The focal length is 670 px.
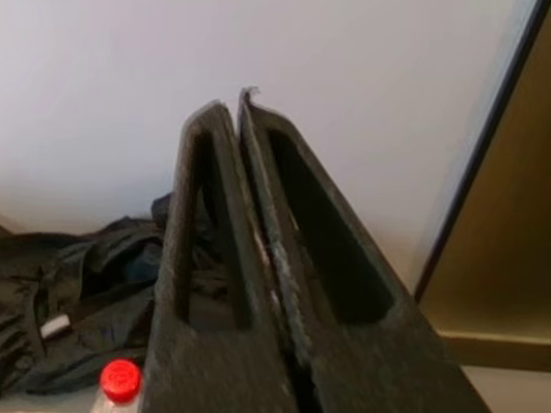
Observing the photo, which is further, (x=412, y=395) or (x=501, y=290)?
(x=501, y=290)

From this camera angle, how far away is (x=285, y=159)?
0.385ft

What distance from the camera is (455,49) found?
2.165 feet

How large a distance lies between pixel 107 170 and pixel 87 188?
0.041 metres

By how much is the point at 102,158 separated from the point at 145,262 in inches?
5.43

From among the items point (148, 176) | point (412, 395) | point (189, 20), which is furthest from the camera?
point (148, 176)

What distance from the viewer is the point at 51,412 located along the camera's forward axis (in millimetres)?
697

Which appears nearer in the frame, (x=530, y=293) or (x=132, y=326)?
(x=132, y=326)

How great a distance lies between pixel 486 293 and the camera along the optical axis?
38.13 inches

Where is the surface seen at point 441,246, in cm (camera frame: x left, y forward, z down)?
(-19.6, 87.3, 4.7)

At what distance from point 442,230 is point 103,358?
436 mm

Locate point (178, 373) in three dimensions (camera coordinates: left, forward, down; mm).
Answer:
(11, 78, 19)

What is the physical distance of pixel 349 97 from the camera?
2.283 feet

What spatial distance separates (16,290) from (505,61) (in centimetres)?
54.5

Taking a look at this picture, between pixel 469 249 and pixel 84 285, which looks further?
pixel 469 249

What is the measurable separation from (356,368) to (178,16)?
58.4 centimetres

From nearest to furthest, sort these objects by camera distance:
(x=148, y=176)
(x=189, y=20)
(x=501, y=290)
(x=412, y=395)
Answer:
(x=412, y=395) < (x=189, y=20) < (x=148, y=176) < (x=501, y=290)

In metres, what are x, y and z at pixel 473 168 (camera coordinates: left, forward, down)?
(-0.207, 0.767, -0.042)

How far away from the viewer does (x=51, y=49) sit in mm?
640

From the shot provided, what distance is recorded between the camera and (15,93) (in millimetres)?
677

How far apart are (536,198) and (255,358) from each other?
805 millimetres

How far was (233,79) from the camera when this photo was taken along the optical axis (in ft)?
2.207

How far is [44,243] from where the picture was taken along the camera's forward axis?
76.8 centimetres
